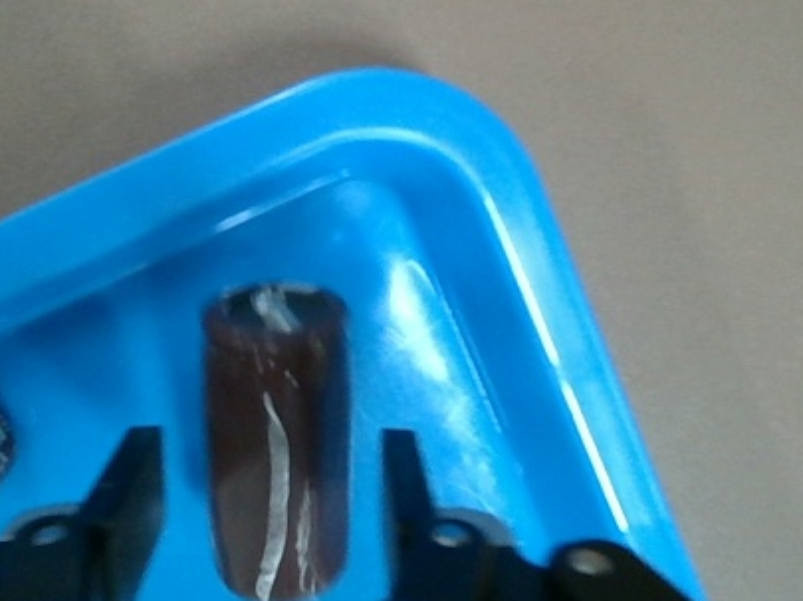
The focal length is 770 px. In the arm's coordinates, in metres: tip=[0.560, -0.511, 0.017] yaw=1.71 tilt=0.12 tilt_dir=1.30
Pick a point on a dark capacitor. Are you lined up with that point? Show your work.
Dark capacitor: pixel (272, 441)
Going straight down, the gripper lands at: (269, 497)
Offset right in the picture ~ 0.000 m
Offset up in the picture ~ 0.024 m
Picture right, in the arm's axes = (cos(yaw), sin(yaw)) = (cos(1.71), sin(1.71)) = (-0.139, 0.990)
Picture up, in the arm's axes = (-sin(yaw), cos(yaw)) = (-0.990, -0.139)
Move = offset right * picture right + offset up * picture up = 0.000 * (-0.139, 0.990) + 0.024 * (-0.990, -0.139) = (-0.024, -0.003) m
Goal = tip + move = (0.560, -0.511) + (-0.024, -0.003) = (0.536, -0.514) m
Distance to move = sqrt((-0.024)**2 + (-0.003)**2) = 0.024 m
Lined up (within 0.02 m)? 0.024 >= 0.02, so no
